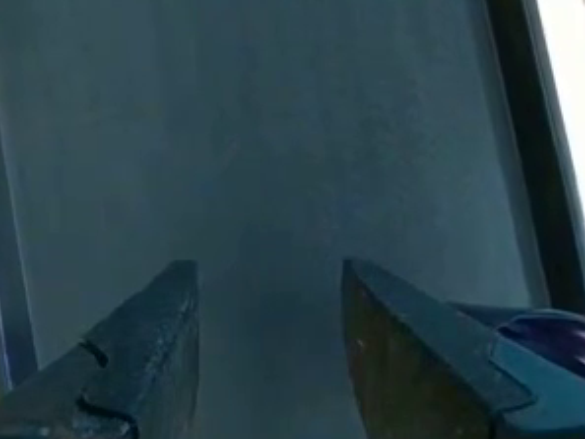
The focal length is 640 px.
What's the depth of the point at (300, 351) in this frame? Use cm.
39.7 centimetres.

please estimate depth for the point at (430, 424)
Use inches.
3.0 inches.

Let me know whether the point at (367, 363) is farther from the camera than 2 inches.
Yes.

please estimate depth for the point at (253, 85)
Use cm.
39.2 centimetres.

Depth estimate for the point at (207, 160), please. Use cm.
38.7 centimetres.

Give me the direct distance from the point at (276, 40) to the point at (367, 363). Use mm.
328 millimetres.

